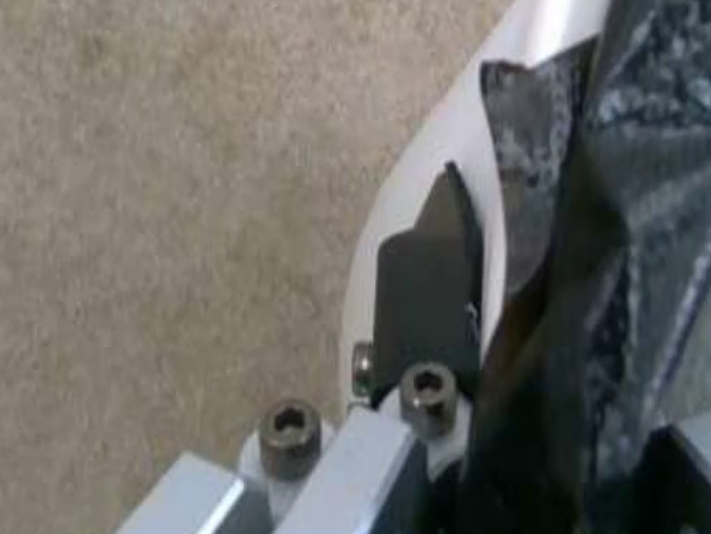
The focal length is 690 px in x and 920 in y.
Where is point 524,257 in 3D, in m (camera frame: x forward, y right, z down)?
(0.097, 0.025, -0.001)

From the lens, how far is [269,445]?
9.7 centimetres

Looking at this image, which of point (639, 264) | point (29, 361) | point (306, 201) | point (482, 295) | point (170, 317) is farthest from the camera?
point (306, 201)

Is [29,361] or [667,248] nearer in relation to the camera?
[667,248]

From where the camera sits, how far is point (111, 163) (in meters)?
0.381

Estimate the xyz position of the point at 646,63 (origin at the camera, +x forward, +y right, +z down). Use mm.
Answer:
(85, 38, -20)

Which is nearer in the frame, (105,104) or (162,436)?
(162,436)

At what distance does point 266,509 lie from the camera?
3.59 inches

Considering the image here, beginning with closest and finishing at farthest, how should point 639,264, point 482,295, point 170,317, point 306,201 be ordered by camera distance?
point 639,264 → point 482,295 → point 170,317 → point 306,201

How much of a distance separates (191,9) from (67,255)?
0.138 m

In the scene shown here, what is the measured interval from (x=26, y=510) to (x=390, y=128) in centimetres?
26.5

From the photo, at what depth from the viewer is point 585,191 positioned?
87mm

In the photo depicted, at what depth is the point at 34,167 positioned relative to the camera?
36.4 cm

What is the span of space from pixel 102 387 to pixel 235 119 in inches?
5.46

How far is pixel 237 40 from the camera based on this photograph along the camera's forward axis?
43.1 centimetres

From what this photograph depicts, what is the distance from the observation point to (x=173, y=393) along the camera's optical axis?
0.362 m

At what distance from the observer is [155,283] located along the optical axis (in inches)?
14.68

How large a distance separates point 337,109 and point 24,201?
185 millimetres

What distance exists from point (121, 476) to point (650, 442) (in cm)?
29.9

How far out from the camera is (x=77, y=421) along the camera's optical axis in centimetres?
34.2

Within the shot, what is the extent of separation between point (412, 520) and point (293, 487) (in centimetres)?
1.7

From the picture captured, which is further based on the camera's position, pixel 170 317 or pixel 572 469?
pixel 170 317

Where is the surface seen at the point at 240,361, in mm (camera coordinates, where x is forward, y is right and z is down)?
(380, -60, 38)
